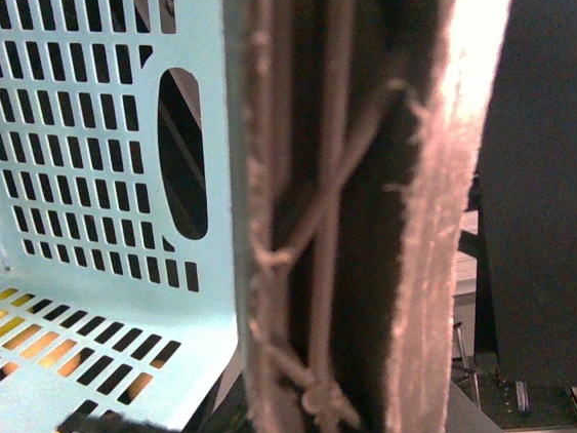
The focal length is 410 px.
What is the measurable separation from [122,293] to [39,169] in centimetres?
10.6

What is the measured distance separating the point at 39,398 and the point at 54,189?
140 mm

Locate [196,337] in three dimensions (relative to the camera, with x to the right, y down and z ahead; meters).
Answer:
(-0.063, 0.082, 0.278)

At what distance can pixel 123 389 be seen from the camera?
0.25 m

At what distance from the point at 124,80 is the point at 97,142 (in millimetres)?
47

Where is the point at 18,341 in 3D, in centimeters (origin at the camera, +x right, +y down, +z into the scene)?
(-18.6, 8.6, 28.0)

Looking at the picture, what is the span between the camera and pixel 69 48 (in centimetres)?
25.2

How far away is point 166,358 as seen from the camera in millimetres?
264

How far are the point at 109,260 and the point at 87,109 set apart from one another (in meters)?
0.11

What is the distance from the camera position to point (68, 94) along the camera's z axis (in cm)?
26.4

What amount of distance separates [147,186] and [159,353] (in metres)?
0.11

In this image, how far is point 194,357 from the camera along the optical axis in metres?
0.26

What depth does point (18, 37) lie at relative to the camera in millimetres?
258

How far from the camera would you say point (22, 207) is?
1.021 feet

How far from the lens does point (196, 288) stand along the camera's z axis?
0.922 feet

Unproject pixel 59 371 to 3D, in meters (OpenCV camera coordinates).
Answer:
(-0.146, 0.099, 0.259)

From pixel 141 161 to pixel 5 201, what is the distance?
0.443ft

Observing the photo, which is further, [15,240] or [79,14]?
[15,240]

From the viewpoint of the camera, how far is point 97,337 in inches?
11.12
